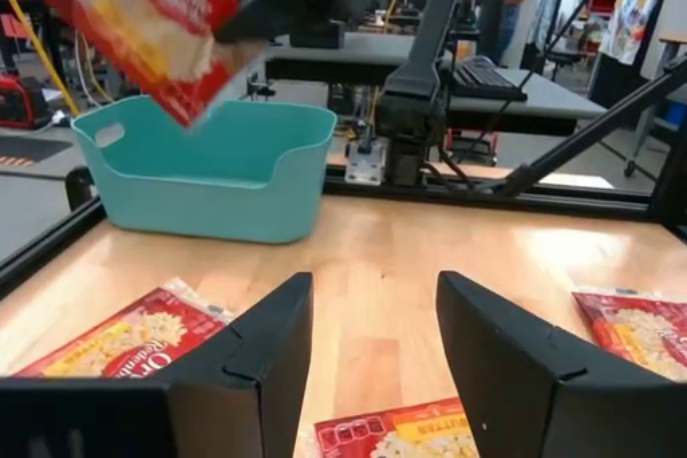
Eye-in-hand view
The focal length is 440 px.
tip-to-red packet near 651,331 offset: 25.9 cm to the right, then 15.8 cm down, then 21.7 cm forward
